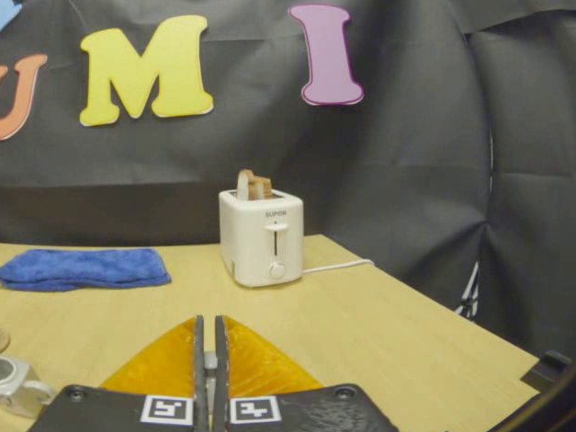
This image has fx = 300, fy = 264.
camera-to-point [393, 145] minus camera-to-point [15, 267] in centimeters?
26.7
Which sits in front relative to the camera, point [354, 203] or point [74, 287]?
point [74, 287]
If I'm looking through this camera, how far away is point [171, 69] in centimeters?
58.9
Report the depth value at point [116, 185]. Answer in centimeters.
60.8
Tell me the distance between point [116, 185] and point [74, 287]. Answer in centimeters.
30.9
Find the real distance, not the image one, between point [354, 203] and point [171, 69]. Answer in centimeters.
57.3
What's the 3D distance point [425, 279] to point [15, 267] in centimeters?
92.1
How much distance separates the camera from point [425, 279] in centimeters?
69.1
